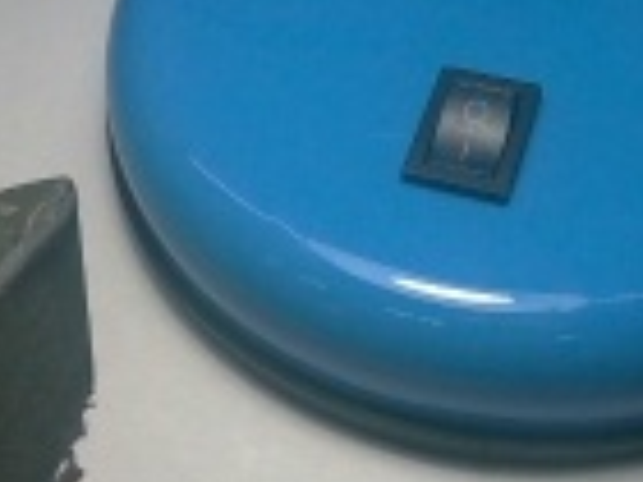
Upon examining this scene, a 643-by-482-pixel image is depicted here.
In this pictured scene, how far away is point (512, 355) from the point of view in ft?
0.422

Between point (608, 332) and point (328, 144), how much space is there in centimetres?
4.7

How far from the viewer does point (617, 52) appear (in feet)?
0.485

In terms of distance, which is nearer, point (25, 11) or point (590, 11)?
point (590, 11)

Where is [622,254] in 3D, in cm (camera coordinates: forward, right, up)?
(13.1, 4.0, -0.2)

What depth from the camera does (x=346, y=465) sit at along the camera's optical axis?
142 mm

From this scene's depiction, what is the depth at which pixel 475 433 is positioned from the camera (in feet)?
0.450

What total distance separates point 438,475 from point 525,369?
0.073ft

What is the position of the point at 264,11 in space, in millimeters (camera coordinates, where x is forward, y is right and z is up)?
(158, -9, 36)

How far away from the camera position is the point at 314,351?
138mm

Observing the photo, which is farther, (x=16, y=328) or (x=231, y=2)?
(x=231, y=2)

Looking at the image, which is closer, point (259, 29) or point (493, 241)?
point (493, 241)

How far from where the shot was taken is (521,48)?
0.492 feet

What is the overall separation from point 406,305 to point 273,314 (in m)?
0.019

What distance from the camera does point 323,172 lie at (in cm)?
14.1

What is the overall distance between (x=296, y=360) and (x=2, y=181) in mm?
68

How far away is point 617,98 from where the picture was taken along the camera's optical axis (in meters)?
0.143

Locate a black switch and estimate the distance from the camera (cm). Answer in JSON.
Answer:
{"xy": [470, 130], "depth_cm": 14.0}
